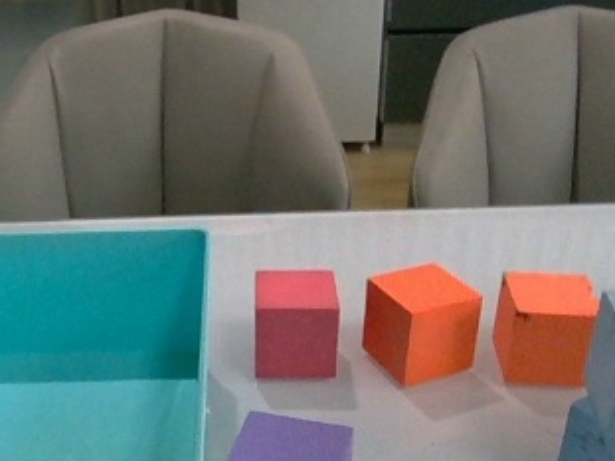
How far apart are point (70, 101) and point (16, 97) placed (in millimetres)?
68

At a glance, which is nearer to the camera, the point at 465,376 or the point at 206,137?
the point at 465,376

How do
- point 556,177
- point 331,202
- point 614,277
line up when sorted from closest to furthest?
point 614,277, point 331,202, point 556,177

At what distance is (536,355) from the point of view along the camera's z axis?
0.56 metres

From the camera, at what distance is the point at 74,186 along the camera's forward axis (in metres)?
1.05

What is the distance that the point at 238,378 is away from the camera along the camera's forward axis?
573mm

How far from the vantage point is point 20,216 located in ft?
3.18

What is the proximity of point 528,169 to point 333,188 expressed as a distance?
0.31m

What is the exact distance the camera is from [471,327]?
1.865 ft

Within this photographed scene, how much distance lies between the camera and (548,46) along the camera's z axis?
1.12 metres

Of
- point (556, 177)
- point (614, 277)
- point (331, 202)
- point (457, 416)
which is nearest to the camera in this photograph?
point (457, 416)

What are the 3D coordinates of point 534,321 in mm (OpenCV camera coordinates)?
(152, 62, 546)

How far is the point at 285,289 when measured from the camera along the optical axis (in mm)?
566

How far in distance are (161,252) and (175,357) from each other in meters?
0.08

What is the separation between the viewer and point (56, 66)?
1022 millimetres

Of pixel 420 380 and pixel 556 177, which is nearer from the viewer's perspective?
pixel 420 380

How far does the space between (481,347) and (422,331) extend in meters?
0.09

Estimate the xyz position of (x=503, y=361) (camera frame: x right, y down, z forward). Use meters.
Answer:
(0.139, 0.094, 0.573)

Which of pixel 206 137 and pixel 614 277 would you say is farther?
pixel 206 137

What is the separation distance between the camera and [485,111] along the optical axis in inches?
42.98

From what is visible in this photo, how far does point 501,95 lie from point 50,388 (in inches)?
30.02

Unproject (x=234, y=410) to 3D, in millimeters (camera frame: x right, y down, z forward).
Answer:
(-51, 125, 537)

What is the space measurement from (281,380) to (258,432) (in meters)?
0.16
